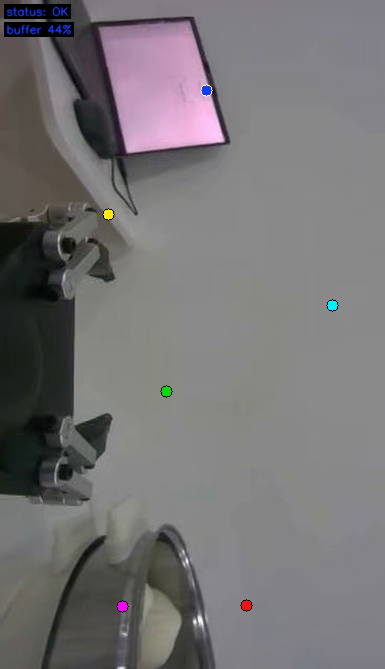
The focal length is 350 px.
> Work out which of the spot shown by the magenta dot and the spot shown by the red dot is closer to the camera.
Of the spot shown by the magenta dot and the spot shown by the red dot, nearest the camera position is the spot shown by the magenta dot.
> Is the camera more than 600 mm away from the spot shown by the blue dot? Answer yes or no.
yes
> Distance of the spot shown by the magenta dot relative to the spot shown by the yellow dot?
The distance from the spot shown by the yellow dot to the spot shown by the magenta dot is 555 mm.
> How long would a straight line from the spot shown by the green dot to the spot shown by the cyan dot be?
distance from the spot shown by the green dot to the spot shown by the cyan dot is roughly 369 mm
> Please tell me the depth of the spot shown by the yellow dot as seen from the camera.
In camera coordinates, the spot shown by the yellow dot has a depth of 609 mm.
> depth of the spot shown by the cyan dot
The distance between the lens and the spot shown by the cyan dot is 680 mm.
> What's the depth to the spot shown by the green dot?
In this image, the depth of the spot shown by the green dot is roughly 689 mm.
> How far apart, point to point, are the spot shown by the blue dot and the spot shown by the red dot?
The segment joining the spot shown by the blue dot and the spot shown by the red dot has a length of 1048 mm.
